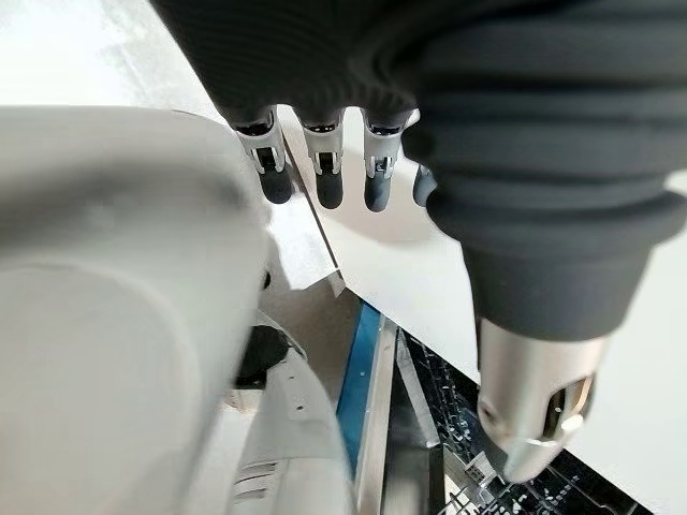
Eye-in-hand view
Compare the depth of the surface at [418, 129] and the surface at [59, 38]. Which is farther? the surface at [59, 38]
Camera-to-surface at [599, 376] range? Spell it out. nine inches
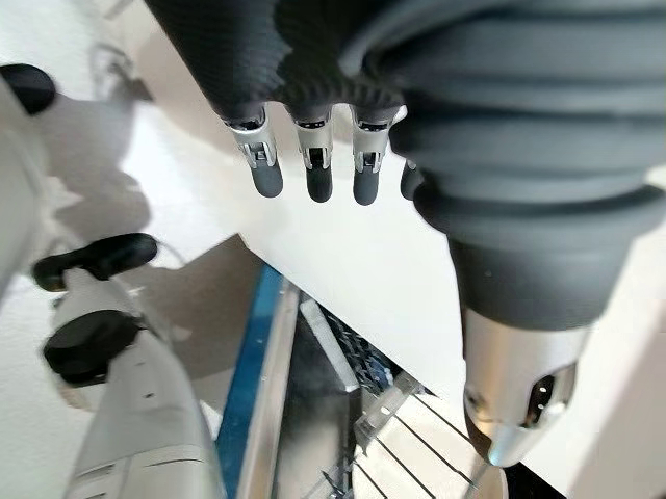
Compare the depth of the surface at [282, 287] and the surface at [259, 173]. Which is farther? the surface at [282, 287]
Camera-to-surface at [92, 30] range? Spell it out. eighteen inches
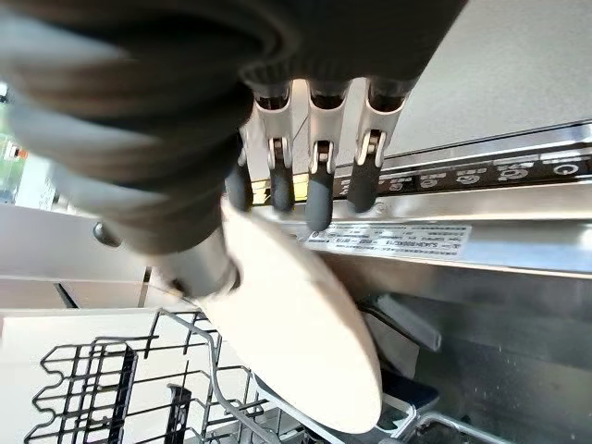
Compare the depth of the surface at [533, 389] and the surface at [371, 139]. Which is farther? the surface at [533, 389]
Camera-to-surface at [332, 163] range? Spell it out. six inches
